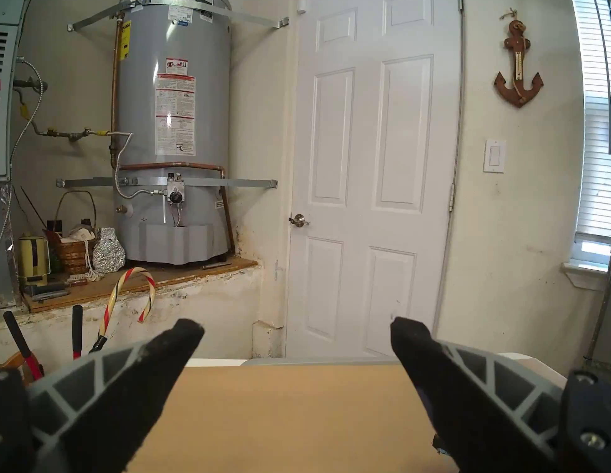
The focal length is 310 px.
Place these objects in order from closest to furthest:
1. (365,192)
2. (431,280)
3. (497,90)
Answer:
(497,90) < (431,280) < (365,192)

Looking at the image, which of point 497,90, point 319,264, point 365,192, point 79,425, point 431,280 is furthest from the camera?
point 319,264

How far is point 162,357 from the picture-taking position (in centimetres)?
8.1

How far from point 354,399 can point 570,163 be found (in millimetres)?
1050

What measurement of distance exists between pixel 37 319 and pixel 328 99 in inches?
59.70

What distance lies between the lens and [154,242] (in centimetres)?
142.6

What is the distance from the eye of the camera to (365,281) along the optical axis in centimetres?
142.3

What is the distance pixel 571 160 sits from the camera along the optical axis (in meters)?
0.881

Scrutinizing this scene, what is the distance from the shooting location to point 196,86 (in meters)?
1.453

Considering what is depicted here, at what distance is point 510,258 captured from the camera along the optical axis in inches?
40.15

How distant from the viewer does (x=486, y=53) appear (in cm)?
100.6

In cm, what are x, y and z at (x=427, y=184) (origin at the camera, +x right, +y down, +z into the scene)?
(49.3, -21.3, 121.9)

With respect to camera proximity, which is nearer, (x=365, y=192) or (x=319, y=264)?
(x=365, y=192)

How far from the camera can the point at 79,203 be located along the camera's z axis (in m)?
1.471

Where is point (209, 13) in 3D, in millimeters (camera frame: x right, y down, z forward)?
(-480, -1139, 1437)

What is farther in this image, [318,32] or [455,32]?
[318,32]

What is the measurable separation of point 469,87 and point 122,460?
133.7 centimetres

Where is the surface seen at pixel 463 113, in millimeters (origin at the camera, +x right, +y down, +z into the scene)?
(584, -459, 1091)

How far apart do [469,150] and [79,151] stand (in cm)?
192.3

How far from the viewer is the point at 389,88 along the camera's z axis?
1.287 meters

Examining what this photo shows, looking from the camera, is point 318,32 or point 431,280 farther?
point 318,32

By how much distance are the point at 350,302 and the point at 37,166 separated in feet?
5.767

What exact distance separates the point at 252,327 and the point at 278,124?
1.168 meters
